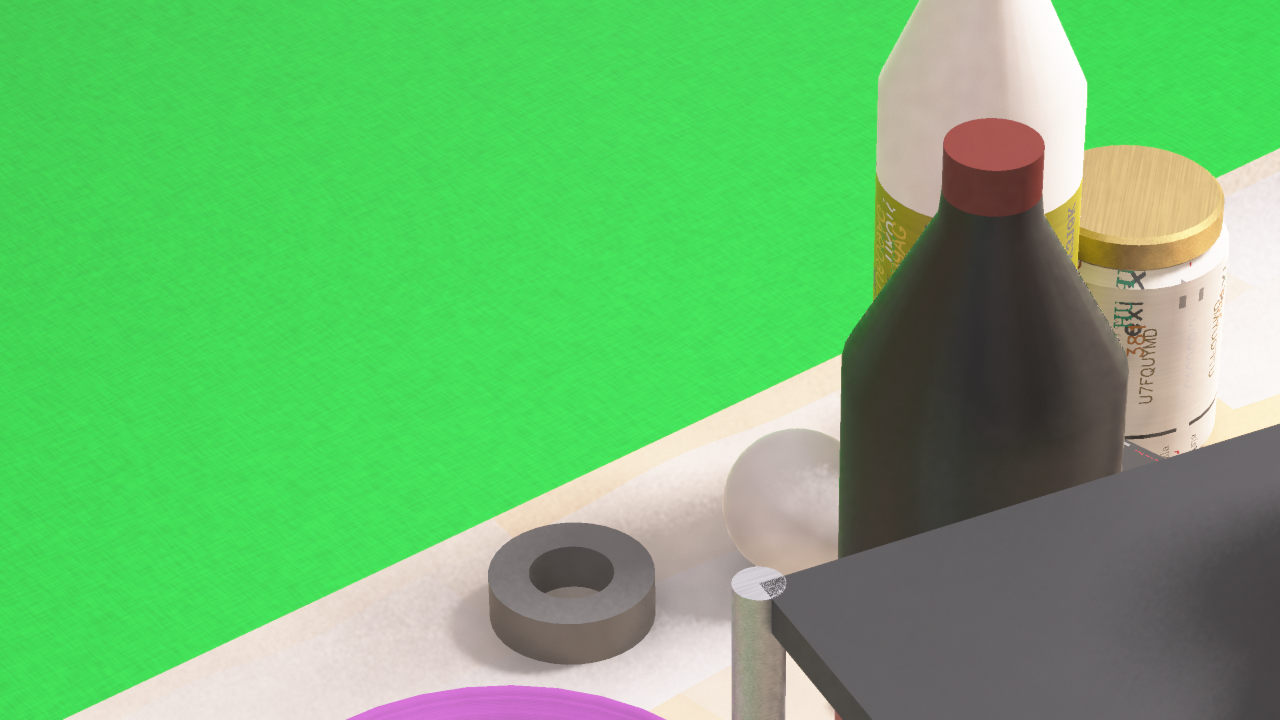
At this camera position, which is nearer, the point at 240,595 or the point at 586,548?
the point at 586,548

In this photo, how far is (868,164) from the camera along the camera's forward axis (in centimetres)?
337.1

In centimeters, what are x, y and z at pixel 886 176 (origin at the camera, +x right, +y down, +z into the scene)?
(9.0, -6.7, 146.5)

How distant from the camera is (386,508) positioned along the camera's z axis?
297.9 cm

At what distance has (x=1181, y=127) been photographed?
3413 mm

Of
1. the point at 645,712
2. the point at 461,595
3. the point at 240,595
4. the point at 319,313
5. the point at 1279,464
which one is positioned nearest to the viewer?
the point at 1279,464

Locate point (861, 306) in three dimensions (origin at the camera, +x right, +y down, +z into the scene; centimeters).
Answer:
(17.6, -4.3, 319.4)

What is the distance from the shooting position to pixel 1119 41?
11.599 feet

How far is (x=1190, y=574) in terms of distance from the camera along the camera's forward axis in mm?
1136

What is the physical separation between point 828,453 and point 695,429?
0.387ft

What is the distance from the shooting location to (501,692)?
143.3 centimetres

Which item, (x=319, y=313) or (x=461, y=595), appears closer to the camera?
(x=461, y=595)

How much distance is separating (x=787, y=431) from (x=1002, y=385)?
32.1 cm

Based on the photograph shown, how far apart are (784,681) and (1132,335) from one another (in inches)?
16.55

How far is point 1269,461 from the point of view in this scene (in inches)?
46.47

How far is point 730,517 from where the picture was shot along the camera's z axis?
1504 millimetres

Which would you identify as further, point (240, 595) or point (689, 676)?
point (240, 595)

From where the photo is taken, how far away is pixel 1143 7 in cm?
358.5

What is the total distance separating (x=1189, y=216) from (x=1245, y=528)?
15.26 inches

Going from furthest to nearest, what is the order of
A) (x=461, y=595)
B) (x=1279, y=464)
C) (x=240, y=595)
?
(x=240, y=595)
(x=461, y=595)
(x=1279, y=464)

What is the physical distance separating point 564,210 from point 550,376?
0.792ft

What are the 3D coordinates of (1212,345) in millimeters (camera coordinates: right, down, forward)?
(222, -6, 1557)

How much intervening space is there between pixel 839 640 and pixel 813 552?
381 millimetres
